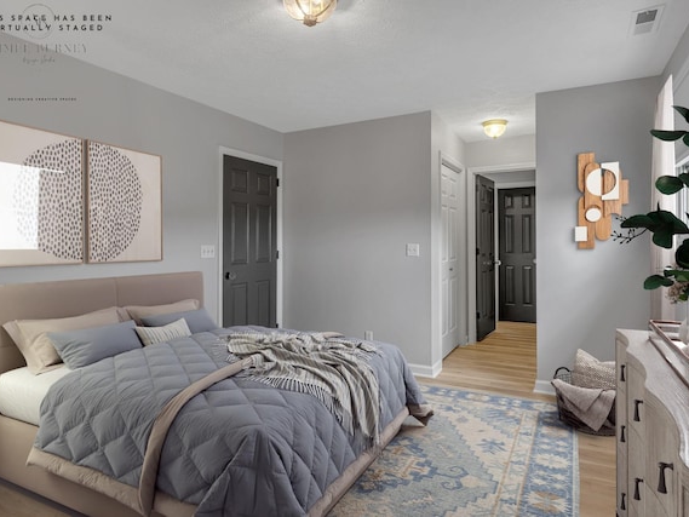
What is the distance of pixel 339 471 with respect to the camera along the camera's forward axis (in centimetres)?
198

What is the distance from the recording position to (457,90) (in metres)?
3.56

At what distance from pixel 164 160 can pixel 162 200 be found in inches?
13.1

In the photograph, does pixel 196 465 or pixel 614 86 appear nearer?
pixel 196 465

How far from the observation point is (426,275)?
4.14 meters

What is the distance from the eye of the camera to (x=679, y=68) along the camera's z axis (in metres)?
2.67

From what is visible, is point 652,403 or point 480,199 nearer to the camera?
point 652,403

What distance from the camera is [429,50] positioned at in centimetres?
285

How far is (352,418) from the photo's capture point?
2127 mm

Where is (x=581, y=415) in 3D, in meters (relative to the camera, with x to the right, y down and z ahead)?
(1.60, 1.06, 2.86)

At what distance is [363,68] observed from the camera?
316 centimetres

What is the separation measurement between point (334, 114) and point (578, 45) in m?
2.20

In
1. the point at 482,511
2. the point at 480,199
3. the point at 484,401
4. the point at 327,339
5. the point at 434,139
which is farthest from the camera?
the point at 480,199

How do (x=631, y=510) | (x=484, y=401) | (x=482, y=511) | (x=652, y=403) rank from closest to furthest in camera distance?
(x=652, y=403) < (x=631, y=510) < (x=482, y=511) < (x=484, y=401)

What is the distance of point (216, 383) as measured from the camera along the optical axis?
79.8 inches

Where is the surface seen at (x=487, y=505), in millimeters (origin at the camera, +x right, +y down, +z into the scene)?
(695, 1199, 2076)

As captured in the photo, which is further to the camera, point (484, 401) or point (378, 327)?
point (378, 327)

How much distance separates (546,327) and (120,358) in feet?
10.4

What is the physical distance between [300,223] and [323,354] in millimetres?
2564

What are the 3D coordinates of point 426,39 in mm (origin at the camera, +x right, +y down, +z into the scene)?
(521, -1382, 2703)

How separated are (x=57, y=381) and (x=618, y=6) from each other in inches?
140

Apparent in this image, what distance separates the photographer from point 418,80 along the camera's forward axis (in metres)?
3.37

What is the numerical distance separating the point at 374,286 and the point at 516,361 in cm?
179
